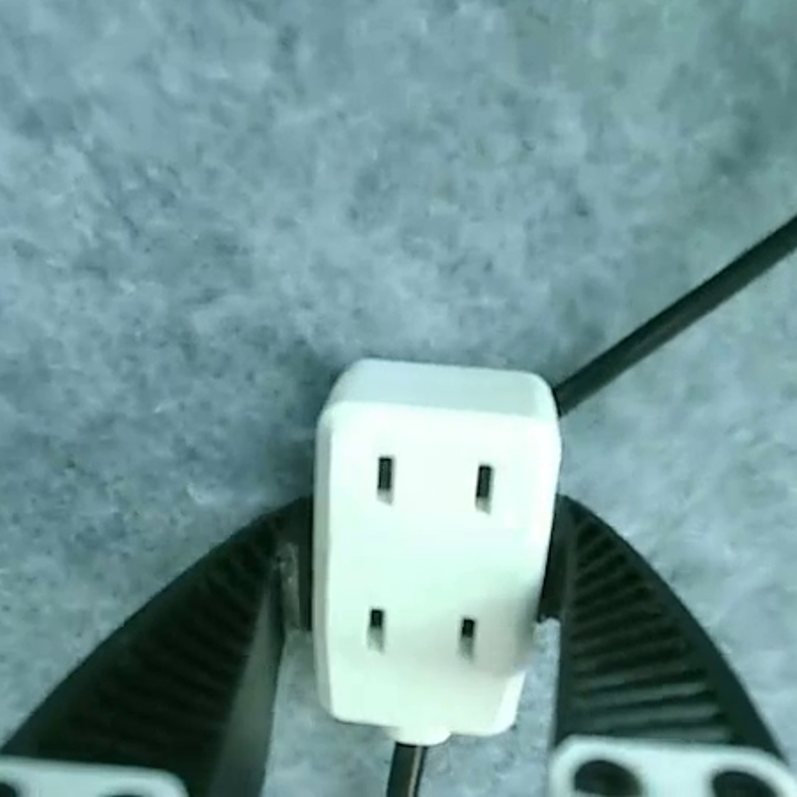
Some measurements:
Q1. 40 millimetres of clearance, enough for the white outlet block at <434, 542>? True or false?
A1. True

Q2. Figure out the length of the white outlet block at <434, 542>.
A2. Around 55 millimetres

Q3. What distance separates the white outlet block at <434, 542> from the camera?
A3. Around 102 millimetres

